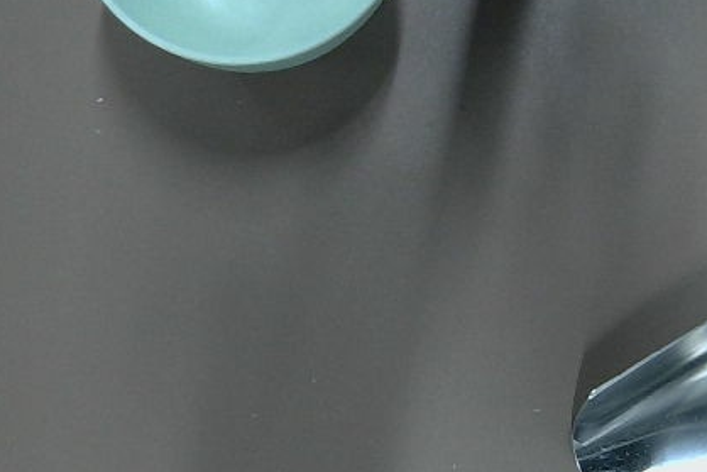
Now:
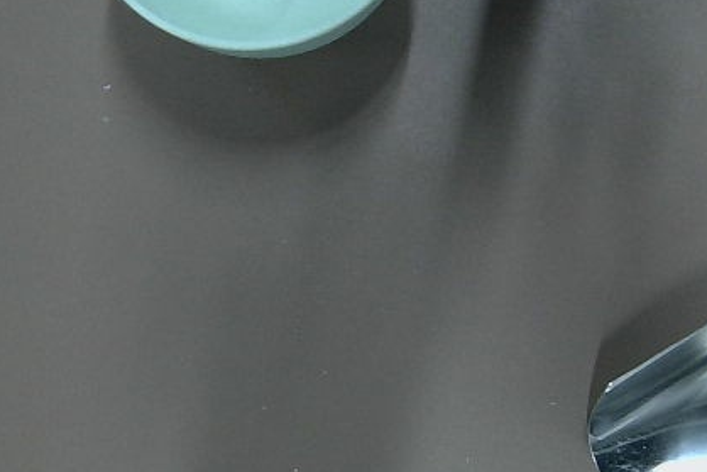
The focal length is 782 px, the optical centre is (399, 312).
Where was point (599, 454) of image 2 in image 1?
[583, 460]
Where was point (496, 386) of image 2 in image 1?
[482, 394]
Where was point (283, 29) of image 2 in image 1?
[272, 43]
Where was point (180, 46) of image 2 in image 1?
[170, 59]
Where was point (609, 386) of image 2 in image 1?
[593, 393]
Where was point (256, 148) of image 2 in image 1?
[246, 159]
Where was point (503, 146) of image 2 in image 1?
[488, 158]
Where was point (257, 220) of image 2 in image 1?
[247, 231]
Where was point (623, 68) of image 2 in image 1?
[605, 82]
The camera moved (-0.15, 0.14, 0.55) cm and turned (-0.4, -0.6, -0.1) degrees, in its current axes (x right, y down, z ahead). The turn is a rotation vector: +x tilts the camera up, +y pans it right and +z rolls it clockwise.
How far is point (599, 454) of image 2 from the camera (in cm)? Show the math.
Match in image 1: (583, 460)
Lens distortion: small
With the camera's turn undone = (583, 460) rotated by (0.4, 0.6, 0.1) degrees = (591, 455)
Disparity in x = 591 − 599 = -8 px, too small to triangulate
Depth by eye ≈ 33.0 cm
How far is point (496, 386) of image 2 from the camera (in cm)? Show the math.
Match in image 1: (482, 394)
Lens distortion: small
With the camera's turn undone = (482, 394) rotated by (0.4, 0.6, 0.1) degrees = (490, 389)
Disparity in x = 490 − 496 = -6 px, too small to triangulate
Depth by eye ≈ 33.6 cm
